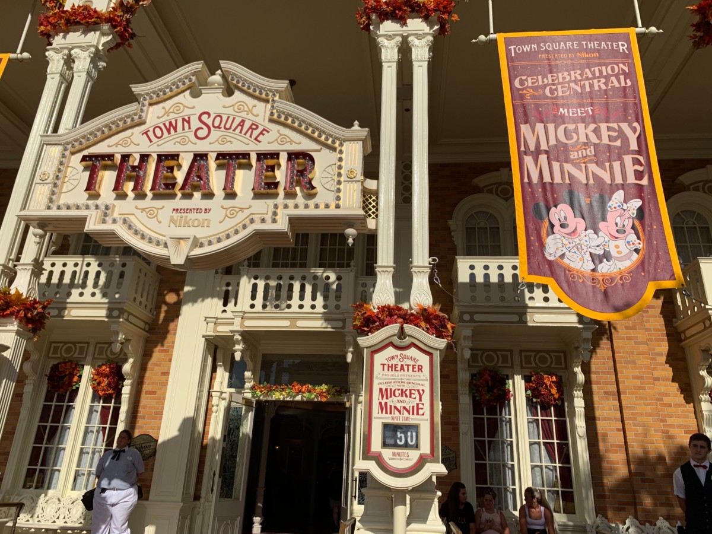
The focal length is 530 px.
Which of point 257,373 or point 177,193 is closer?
point 177,193

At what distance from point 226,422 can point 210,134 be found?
5.22 m

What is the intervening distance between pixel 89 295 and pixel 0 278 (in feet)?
9.76

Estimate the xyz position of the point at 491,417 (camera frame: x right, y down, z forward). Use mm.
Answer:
(2308, 2561, 9039)

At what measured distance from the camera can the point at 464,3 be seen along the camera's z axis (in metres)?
8.60

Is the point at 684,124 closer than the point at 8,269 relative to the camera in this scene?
No

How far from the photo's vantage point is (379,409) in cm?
489

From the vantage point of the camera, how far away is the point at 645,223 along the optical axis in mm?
5508

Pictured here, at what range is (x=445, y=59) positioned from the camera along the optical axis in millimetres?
9305

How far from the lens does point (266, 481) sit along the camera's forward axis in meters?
14.5

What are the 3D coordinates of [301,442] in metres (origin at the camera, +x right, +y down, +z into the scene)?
(-1.59, 5.13, 15.54)

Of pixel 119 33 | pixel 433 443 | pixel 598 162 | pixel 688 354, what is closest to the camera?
pixel 433 443

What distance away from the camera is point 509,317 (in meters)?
8.49

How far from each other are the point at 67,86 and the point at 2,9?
297 cm

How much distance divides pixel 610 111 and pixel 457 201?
482cm

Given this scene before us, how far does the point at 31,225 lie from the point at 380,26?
4.89 meters

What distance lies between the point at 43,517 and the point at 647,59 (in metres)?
12.5

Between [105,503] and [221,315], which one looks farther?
[221,315]

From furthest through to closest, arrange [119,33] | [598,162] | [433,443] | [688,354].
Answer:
[688,354], [119,33], [598,162], [433,443]

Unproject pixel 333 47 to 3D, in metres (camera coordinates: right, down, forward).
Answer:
(-0.40, -3.89, 9.40)

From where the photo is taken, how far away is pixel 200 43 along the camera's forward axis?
959 centimetres

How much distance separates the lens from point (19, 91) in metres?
10.6

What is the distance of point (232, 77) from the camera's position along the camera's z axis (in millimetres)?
6621
